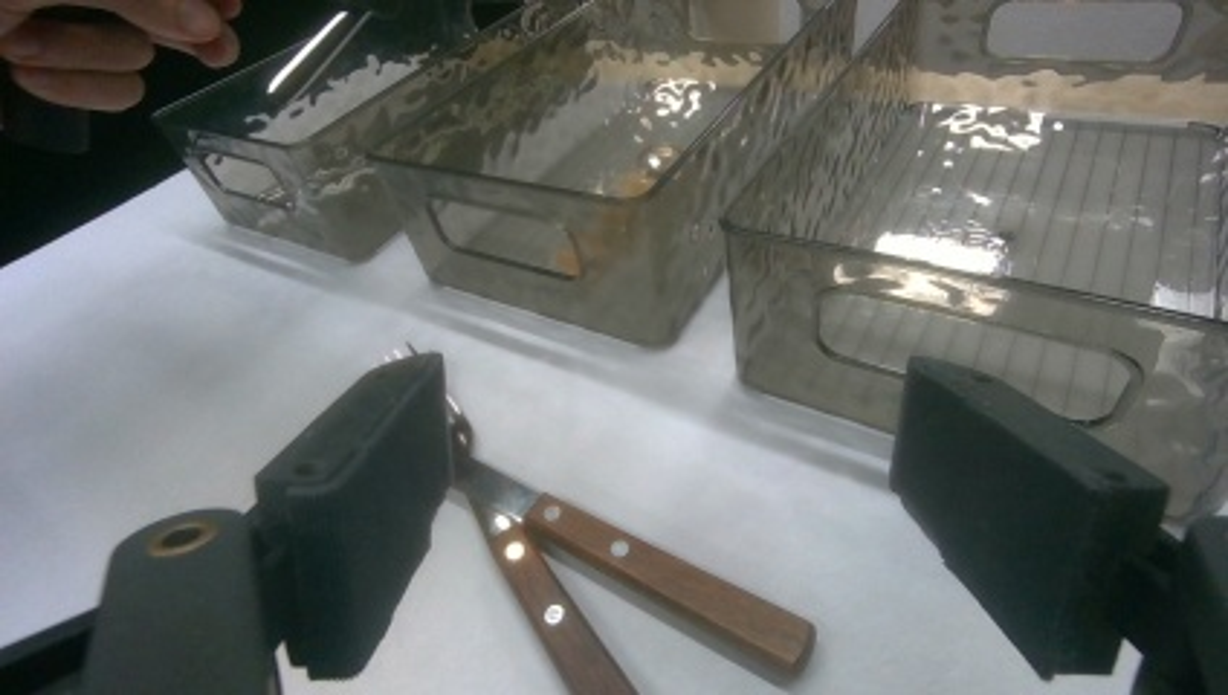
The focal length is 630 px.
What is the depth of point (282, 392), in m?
0.30
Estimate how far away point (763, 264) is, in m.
0.20
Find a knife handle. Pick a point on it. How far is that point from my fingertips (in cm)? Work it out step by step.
Where the fingertips would meet: pixel (663, 384), depth ≈ 11.2 cm
Knife handle: pixel (768, 632), depth ≈ 17.3 cm
Forward = object depth - fingertip depth = 17.3 - 11.2 = 6.1 cm
Right of the fingertips ≈ 3.4 cm
Down from the fingertips ≈ 7.2 cm
Straight-line distance = √(forward² + right² + down²) = √(6.1² + 3.4² + 7.2²) = 10.0 cm
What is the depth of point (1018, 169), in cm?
32.1
